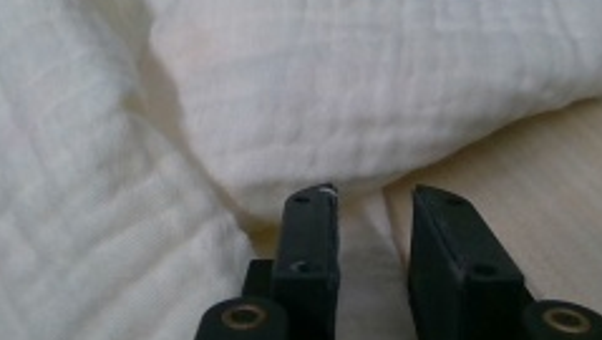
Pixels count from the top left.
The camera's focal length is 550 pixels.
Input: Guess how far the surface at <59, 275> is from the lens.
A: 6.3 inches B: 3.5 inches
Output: B
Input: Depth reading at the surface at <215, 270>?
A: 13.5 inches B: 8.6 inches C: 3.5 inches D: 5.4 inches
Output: C
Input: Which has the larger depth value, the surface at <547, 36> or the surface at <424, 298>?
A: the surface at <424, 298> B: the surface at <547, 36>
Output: B
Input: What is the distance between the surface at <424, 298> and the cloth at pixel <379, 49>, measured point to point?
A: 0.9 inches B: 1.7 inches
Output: B
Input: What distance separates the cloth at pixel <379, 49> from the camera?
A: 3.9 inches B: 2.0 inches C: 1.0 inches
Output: A
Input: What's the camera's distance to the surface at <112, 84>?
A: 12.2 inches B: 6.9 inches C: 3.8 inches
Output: C
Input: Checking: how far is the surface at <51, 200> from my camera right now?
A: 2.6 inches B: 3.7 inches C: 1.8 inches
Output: B
